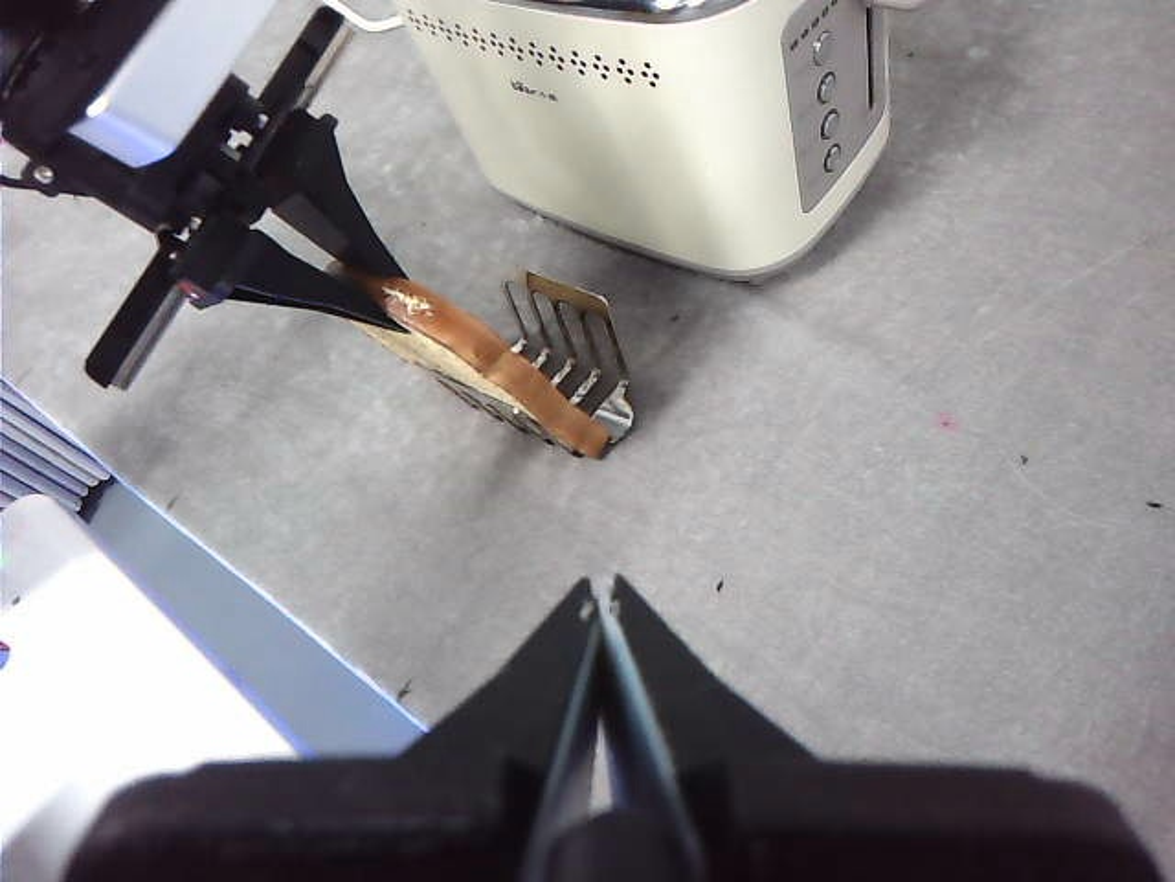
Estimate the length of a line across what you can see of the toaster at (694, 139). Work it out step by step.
Actual size ≈ 24.4 cm
Edge pixels: (467, 139), (885, 139)
Size in the image = 885 − 467 = 418 px
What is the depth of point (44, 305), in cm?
66.0
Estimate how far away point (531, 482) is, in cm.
44.6
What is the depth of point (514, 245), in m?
0.543
